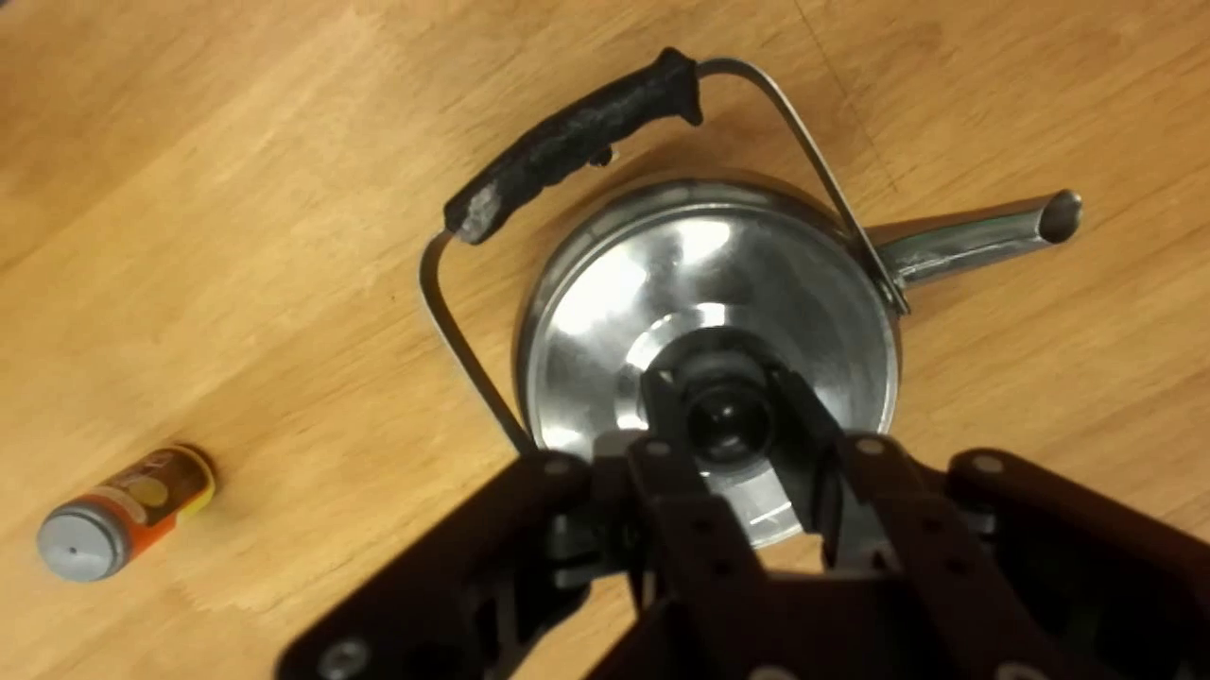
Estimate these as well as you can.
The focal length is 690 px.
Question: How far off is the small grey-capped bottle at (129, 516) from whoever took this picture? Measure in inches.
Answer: Roughly 9.1 inches.

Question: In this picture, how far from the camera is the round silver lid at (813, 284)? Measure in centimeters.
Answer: Roughly 17.0 centimeters.

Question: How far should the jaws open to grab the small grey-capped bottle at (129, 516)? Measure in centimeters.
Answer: Roughly 2.7 centimeters.

